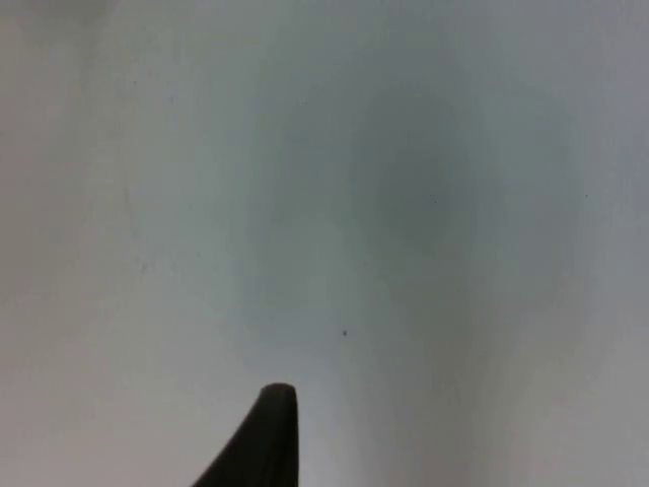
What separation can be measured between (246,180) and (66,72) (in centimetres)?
11.9

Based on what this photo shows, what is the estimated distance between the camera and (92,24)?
0.35 metres

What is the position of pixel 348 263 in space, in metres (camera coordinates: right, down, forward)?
(0.014, 0.001, 0.333)

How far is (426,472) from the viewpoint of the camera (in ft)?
1.05

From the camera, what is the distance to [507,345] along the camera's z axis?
0.33 meters

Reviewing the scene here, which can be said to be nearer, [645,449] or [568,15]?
[645,449]

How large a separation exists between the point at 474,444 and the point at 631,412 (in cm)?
8.2

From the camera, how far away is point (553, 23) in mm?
346

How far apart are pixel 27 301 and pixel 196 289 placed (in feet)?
0.30

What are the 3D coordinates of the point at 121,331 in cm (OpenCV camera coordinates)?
(-10.8, 3.7, 33.2)

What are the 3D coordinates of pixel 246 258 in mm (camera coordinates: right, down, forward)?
(-42, -2, 335)

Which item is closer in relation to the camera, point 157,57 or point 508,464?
point 508,464

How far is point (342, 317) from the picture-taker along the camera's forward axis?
0.33m

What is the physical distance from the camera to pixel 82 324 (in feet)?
1.09

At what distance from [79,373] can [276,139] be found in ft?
0.54

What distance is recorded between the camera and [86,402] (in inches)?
12.93

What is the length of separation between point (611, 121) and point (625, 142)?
0.01 m

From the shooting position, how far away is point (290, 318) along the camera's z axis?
0.33 meters

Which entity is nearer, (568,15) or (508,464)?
(508,464)

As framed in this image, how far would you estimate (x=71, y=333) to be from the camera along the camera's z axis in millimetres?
333

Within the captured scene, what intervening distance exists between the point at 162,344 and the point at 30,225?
0.10 meters
